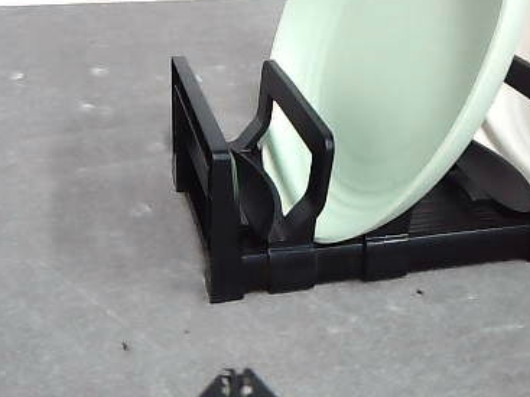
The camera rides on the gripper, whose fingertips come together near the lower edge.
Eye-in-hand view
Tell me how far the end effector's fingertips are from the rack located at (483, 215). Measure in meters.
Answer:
0.260
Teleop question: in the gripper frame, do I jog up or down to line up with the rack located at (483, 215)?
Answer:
down
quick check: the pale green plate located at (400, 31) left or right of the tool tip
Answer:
right
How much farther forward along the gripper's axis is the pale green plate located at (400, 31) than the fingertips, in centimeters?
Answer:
22.3
